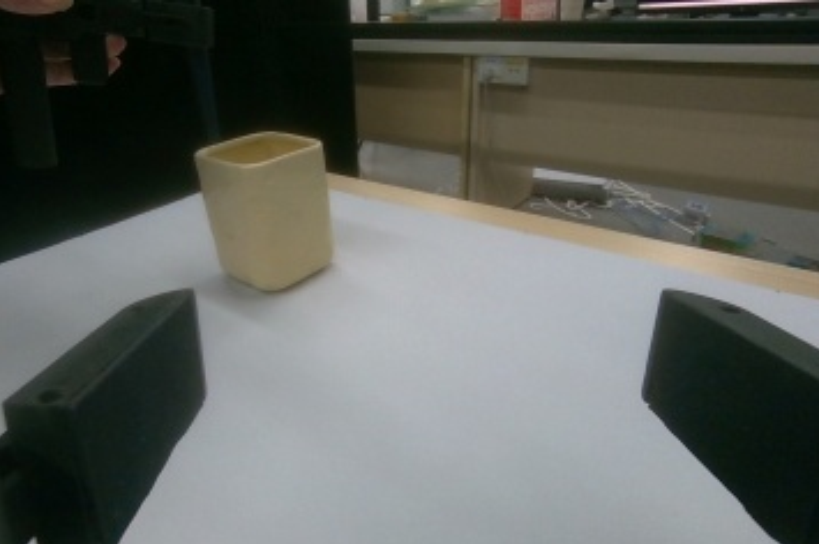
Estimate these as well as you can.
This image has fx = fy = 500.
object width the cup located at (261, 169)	9cm
